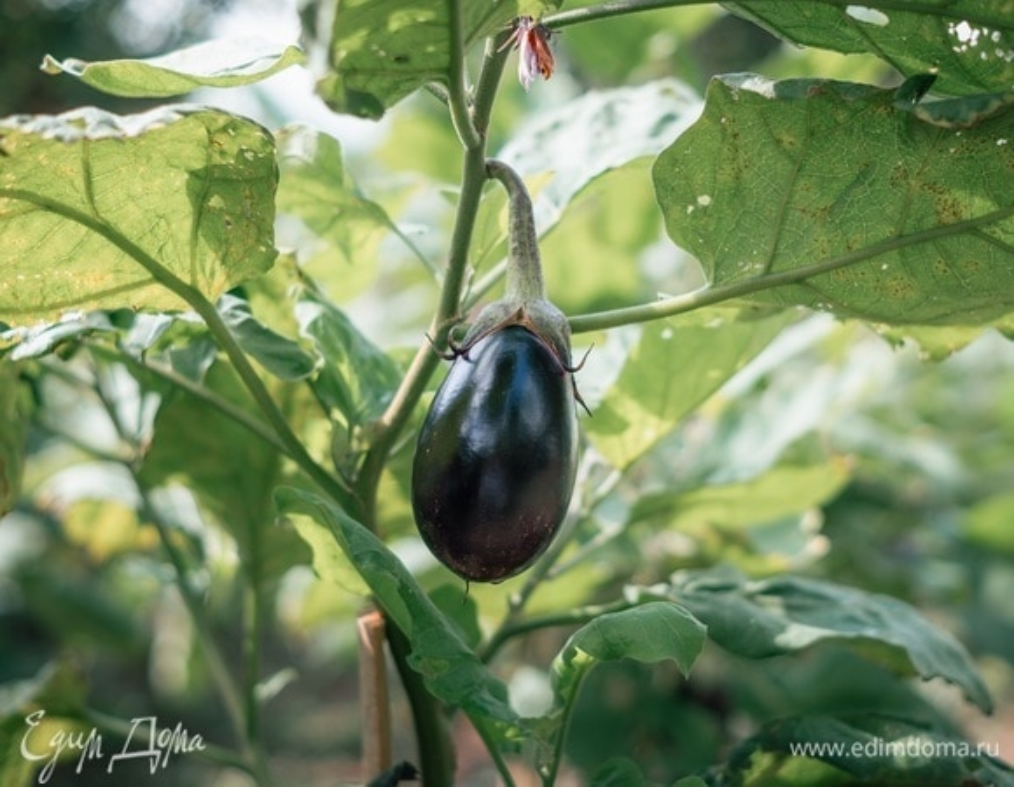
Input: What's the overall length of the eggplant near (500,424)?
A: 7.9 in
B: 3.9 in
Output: A: 7.9 in
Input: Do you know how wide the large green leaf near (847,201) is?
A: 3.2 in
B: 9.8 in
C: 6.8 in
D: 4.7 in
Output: D: 4.7 in
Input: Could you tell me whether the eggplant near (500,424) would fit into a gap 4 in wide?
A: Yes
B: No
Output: A: Yes
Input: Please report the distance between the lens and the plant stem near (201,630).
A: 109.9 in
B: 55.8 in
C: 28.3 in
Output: B: 55.8 in
